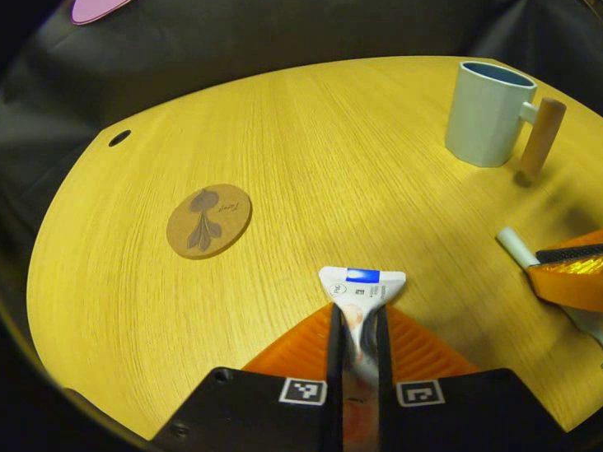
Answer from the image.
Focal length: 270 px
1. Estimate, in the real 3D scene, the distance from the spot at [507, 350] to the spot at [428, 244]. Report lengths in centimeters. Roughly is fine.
10
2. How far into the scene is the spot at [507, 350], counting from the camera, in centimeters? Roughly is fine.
11
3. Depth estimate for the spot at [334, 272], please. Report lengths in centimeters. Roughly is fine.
16
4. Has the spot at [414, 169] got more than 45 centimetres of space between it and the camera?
nope
